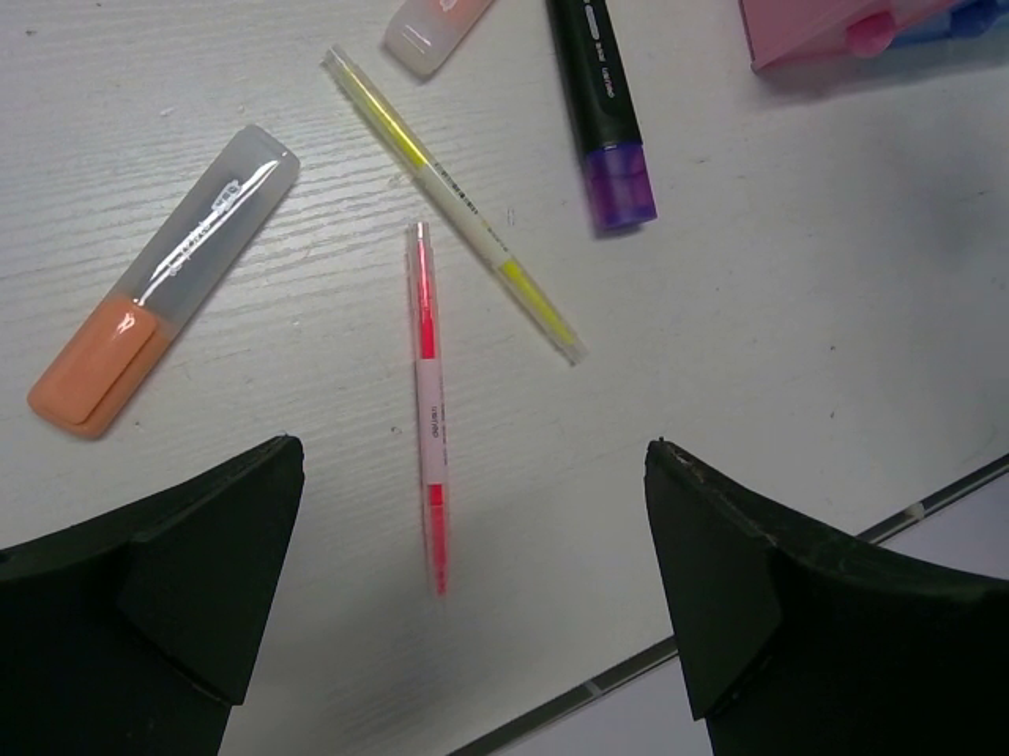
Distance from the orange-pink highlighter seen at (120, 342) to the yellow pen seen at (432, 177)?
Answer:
Best guess: 12 cm.
